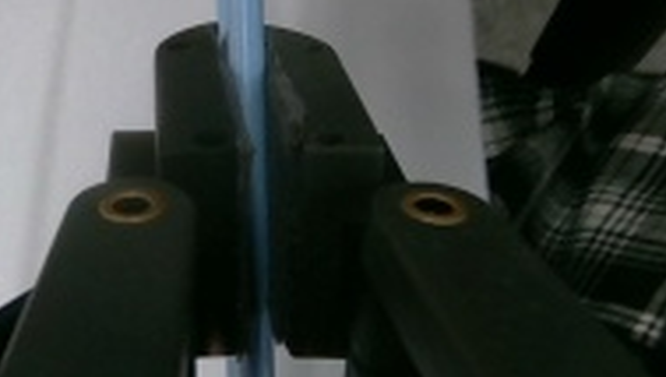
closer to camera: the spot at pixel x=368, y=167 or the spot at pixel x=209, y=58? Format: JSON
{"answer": "spot at pixel x=368, y=167"}

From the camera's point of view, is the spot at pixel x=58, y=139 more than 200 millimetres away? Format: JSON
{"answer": true}

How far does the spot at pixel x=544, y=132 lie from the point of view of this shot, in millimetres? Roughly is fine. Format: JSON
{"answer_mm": 365}

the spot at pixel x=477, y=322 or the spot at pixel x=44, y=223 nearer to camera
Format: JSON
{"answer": "spot at pixel x=477, y=322"}

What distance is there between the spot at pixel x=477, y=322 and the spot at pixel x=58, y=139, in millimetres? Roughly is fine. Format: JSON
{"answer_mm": 206}

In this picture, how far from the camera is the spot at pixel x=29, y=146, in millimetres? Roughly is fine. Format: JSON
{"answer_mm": 241}

